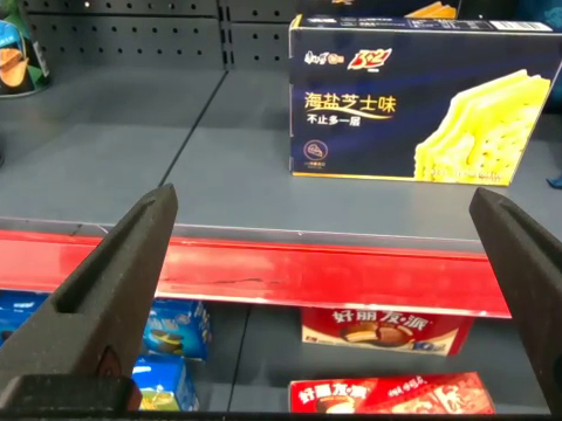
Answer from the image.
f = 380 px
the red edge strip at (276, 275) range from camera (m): 0.244
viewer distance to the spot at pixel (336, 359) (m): 0.600
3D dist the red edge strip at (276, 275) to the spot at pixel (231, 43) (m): 0.309
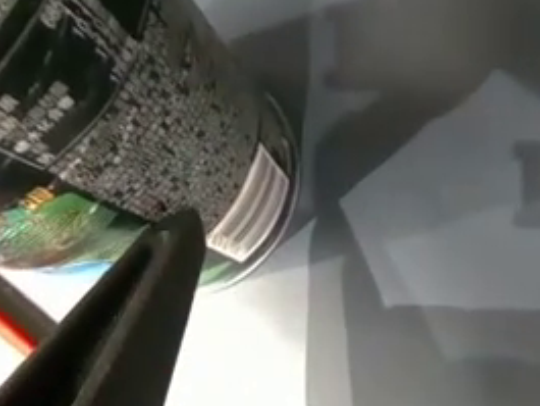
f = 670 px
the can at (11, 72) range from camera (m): 0.094
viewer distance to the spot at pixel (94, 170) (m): 0.119
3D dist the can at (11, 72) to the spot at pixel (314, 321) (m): 0.121
